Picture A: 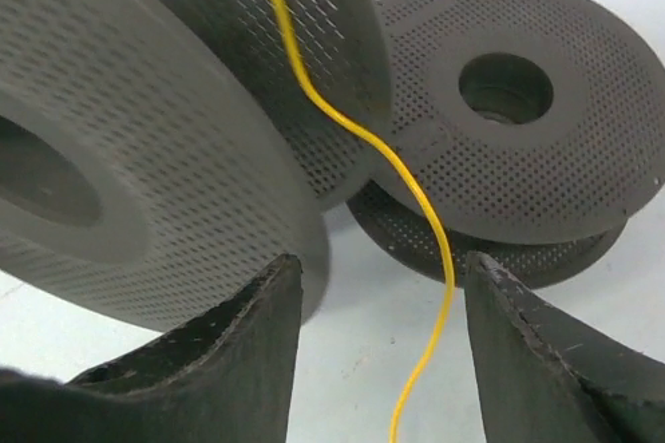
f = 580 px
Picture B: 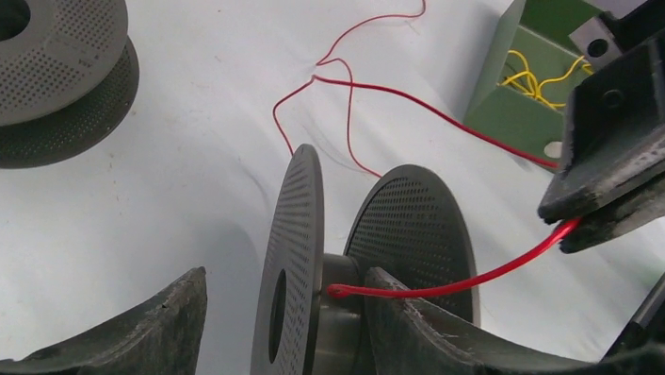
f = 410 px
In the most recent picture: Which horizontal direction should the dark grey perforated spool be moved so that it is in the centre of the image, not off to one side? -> right
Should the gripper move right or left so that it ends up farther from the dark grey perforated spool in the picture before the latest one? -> left
